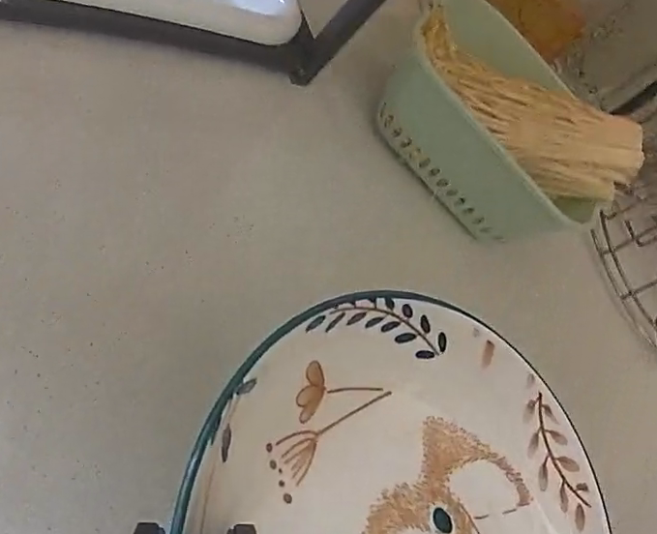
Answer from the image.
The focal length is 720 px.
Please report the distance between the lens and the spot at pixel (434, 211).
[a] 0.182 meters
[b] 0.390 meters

[b]

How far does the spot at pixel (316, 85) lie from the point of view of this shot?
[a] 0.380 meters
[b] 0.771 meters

[a]

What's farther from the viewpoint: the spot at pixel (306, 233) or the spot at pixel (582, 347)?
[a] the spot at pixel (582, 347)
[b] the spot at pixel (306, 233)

[a]

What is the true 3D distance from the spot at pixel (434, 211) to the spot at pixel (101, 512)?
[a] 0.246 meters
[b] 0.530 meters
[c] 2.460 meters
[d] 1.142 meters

[a]

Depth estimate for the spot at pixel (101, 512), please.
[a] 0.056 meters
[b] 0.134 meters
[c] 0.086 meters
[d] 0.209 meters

[d]

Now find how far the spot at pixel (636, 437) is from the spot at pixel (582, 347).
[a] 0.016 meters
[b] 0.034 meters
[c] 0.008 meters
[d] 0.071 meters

[d]

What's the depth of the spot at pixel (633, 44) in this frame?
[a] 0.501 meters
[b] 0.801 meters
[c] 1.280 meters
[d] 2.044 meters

[a]

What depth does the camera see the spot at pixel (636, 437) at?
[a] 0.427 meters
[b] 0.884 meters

[a]

